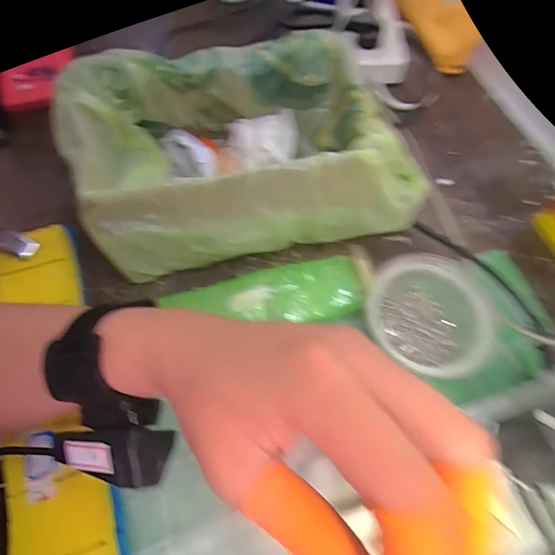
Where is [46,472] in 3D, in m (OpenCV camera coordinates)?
(-0.157, 0.133, 0.252)

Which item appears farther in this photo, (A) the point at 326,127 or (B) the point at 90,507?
(A) the point at 326,127

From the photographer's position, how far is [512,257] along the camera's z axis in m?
0.364

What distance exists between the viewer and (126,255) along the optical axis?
0.312 metres

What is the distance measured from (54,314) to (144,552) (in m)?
0.176

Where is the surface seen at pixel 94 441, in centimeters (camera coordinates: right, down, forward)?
(-9.8, 8.8, 19.9)

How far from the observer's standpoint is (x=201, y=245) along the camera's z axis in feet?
1.034

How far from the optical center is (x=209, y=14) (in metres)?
0.388

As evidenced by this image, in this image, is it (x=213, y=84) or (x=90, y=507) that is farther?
(x=213, y=84)

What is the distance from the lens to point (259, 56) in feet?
0.996

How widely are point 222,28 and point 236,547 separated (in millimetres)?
507

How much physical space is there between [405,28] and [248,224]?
0.363 m

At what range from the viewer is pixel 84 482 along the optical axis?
0.250 m

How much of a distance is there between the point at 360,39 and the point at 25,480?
1.759 ft

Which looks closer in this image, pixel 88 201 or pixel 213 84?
pixel 88 201

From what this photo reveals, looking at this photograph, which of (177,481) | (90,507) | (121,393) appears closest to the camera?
(121,393)

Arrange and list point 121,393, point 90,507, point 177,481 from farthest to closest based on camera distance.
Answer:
point 177,481
point 90,507
point 121,393

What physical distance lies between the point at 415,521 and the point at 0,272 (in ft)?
1.182

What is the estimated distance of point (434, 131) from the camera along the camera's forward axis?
1.442ft

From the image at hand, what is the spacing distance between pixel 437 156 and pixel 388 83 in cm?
11.6

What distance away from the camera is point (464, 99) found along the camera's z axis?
46.9 cm

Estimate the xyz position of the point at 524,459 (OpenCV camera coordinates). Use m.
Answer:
(0.151, 0.111, 0.227)

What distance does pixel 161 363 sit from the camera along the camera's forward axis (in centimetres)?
17.7
